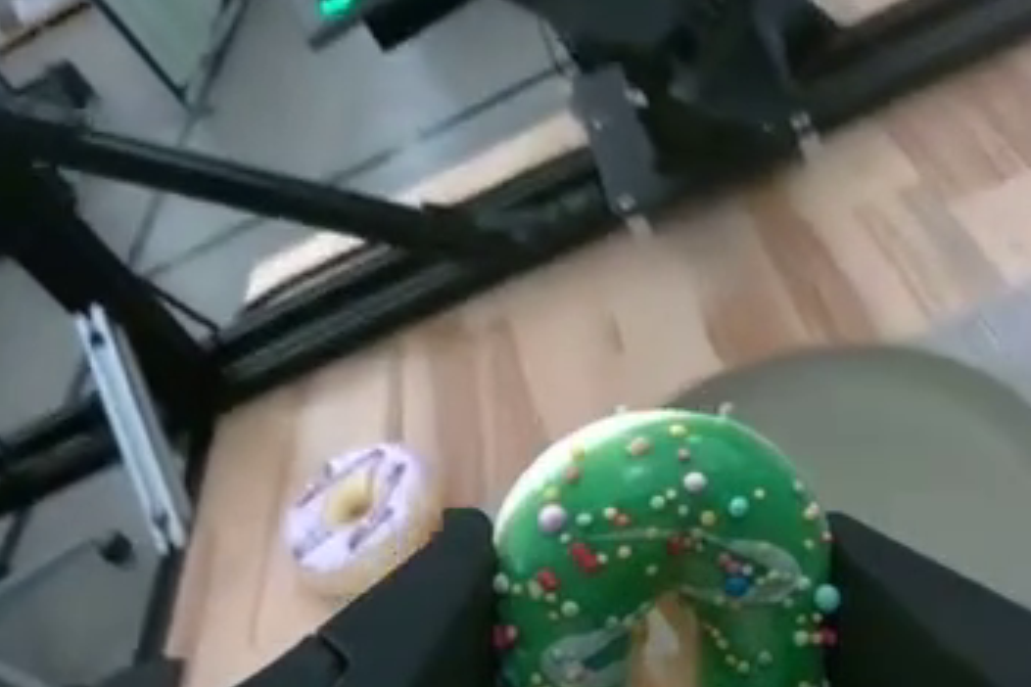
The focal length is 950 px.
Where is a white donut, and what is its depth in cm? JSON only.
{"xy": [362, 515], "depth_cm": 45.9}
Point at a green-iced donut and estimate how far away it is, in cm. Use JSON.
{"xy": [662, 526], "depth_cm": 9.0}
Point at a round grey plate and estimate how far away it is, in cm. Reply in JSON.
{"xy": [923, 450], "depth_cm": 36.5}
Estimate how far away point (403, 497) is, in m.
0.45
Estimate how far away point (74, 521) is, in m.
2.13
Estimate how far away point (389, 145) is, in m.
3.10
